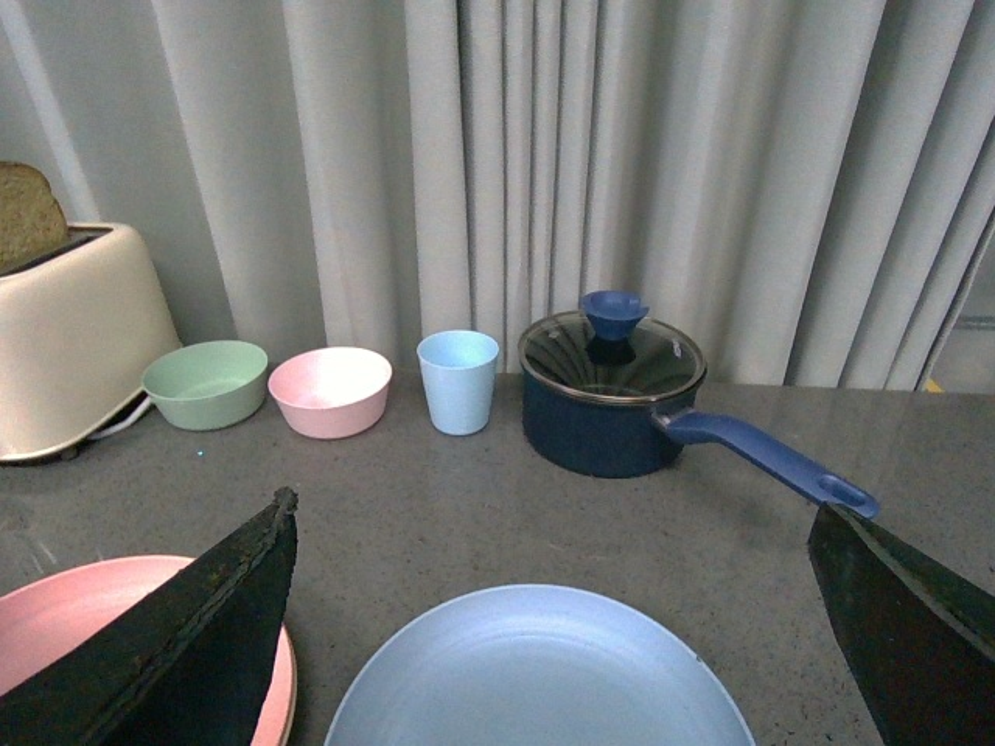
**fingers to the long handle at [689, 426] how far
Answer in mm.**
390

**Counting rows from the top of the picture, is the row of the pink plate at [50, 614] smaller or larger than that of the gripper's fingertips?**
Larger

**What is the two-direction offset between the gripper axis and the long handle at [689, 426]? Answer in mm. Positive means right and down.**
135, 193

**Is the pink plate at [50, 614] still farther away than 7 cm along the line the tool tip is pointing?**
Yes

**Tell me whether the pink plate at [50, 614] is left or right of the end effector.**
left

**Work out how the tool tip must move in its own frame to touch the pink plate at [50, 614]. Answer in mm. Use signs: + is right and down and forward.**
-286, 247, 180

